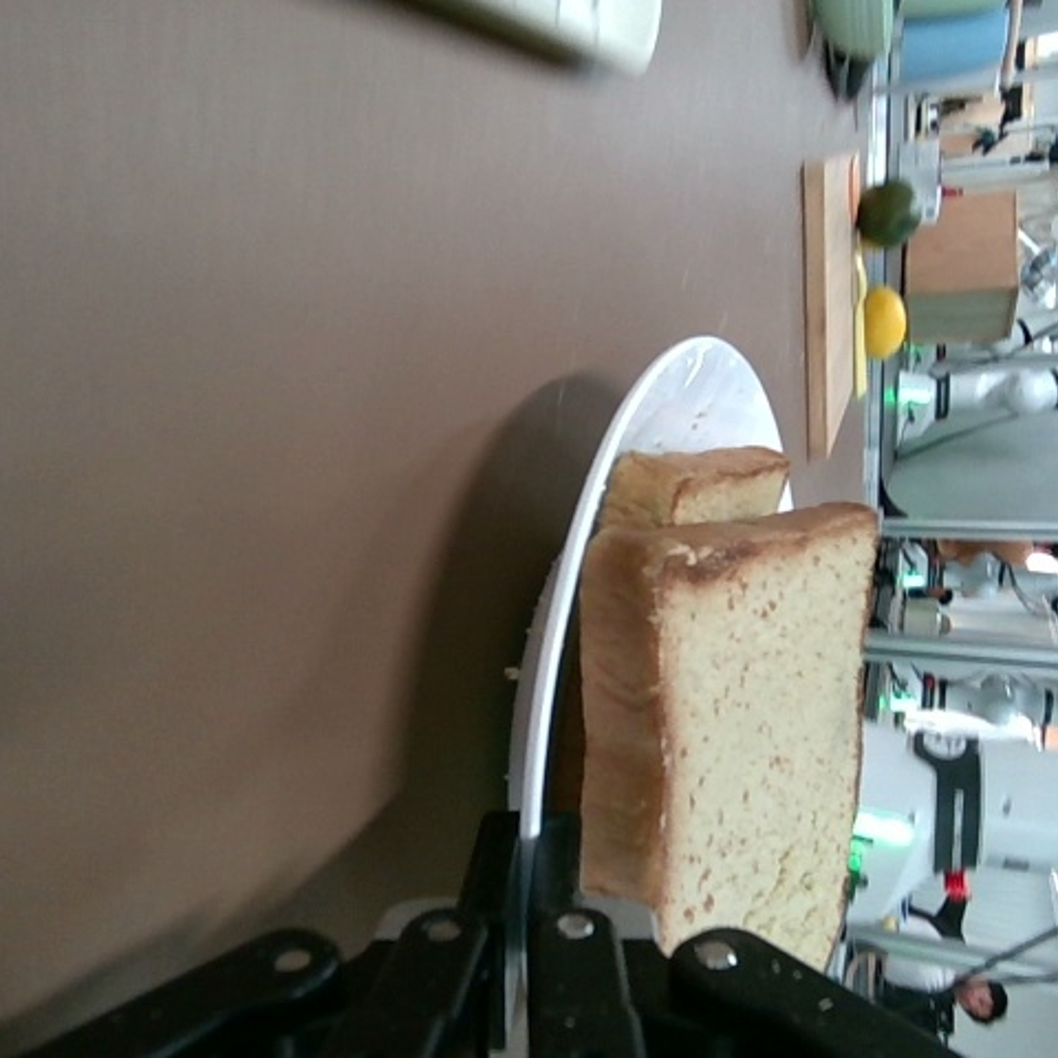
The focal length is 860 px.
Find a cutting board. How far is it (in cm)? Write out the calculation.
Position in the image: (827, 181)
Opposite edges: (830, 159), (830, 448)
Apparent span = 448 − 159 = 289 px
Real span ≈ 24.2 cm
Depth = focal length × real span / apparent span = 860 × 24.2 / 289 = 72.0 cm
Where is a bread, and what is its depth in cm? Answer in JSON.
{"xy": [719, 629], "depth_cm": 17.9}
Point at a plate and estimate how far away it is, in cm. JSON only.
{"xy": [699, 397], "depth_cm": 24.7}
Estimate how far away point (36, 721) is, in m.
0.097
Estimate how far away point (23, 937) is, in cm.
9.7
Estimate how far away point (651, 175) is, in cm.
30.3
